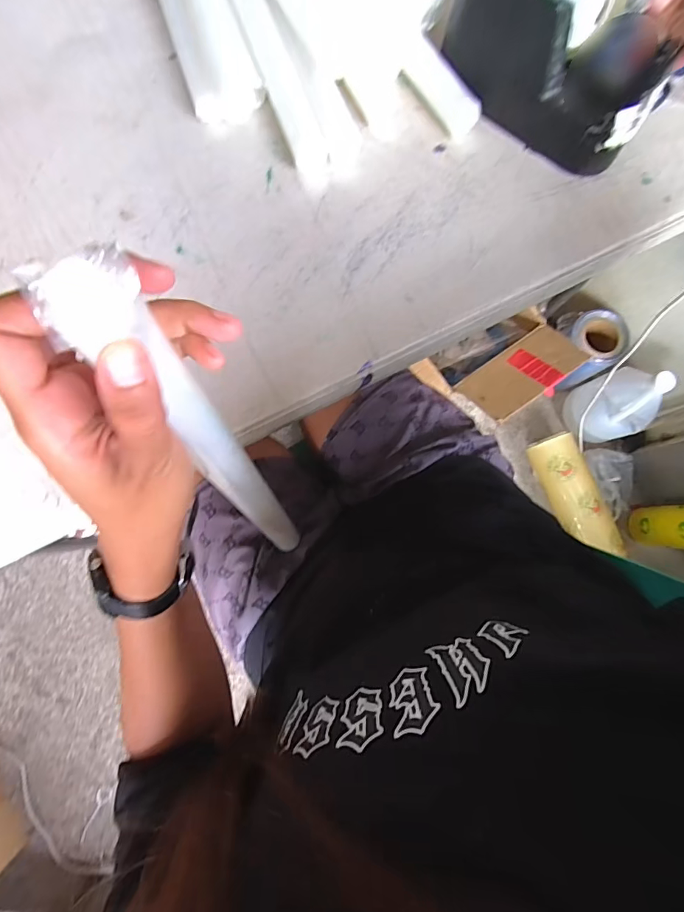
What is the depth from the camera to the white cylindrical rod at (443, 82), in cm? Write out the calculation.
Opposite edges: (406, 45), (471, 130)
True span parallel to the image plane: about 9.9 cm
Span in the image = sqrt((471 - 406)^2 + (130 - 45)^2) = 107 px
Focal length: about 450 px
Depth = focal length * true span / span in the image = 450 * 9.9 / 107 = 41.6 cm
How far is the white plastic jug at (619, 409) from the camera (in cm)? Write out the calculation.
Opposite edges: (567, 427), (677, 382)
True span parallel to the image plane: about 25.7 cm
Span in the image = sqrt((677 - 567)^2 + (427 - 382)^2) = 119 px
Depth = focal length * true span / span in the image = 450 * 25.7 / 119 = 97.2 cm
